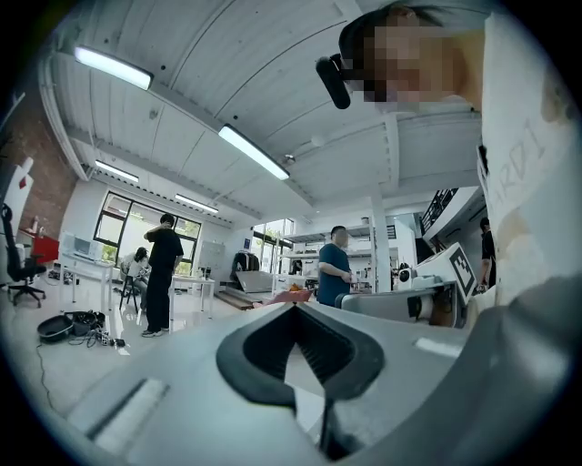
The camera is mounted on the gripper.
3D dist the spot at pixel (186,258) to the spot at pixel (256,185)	385 cm.
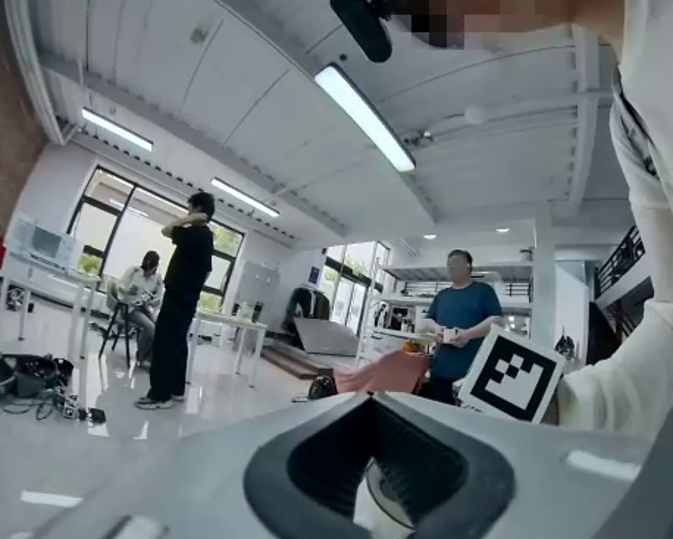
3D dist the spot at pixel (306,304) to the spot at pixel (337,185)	295 cm.
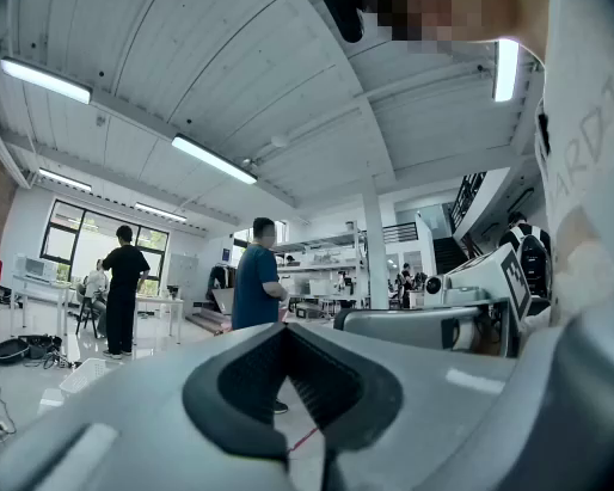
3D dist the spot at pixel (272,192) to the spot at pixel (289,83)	191 cm.
